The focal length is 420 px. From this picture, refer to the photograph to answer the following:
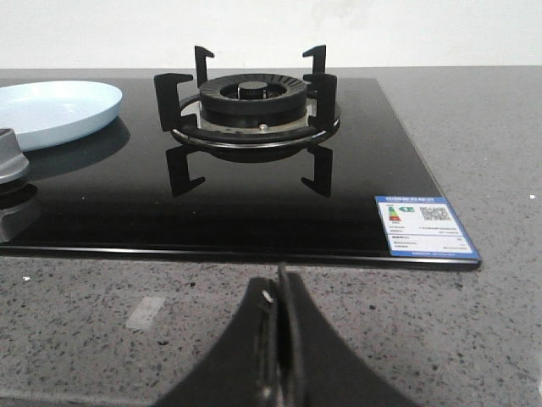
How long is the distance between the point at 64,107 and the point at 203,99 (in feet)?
0.555

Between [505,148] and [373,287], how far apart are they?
24.3cm

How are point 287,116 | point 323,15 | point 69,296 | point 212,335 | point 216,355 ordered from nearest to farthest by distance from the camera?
point 216,355, point 212,335, point 69,296, point 287,116, point 323,15

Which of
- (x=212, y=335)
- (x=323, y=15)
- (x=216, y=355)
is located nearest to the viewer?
(x=216, y=355)

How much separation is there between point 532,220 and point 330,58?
1.566 ft

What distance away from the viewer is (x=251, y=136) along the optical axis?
1.217ft

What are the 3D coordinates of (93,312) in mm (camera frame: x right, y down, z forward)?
(-85, 58, 205)

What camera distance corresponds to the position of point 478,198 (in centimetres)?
29.9

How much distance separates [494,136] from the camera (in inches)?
15.98

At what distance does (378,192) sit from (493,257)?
84mm

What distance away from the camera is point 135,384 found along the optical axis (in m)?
0.170

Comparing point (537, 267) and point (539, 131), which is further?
point (539, 131)

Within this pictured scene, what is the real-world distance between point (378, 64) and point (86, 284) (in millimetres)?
594

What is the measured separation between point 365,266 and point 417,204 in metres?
0.074

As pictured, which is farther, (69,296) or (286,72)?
(286,72)

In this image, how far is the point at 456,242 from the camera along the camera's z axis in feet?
0.790

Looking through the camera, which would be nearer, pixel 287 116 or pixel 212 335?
pixel 212 335

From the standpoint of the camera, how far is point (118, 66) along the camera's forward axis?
706mm

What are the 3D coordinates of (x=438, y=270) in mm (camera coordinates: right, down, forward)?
(93, 42, 229)

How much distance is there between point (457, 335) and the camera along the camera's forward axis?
189 mm

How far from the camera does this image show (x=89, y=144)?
0.387 meters

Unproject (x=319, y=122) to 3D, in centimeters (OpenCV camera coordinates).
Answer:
(4.7, -6.6, 38.6)

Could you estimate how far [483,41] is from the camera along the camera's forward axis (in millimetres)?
655
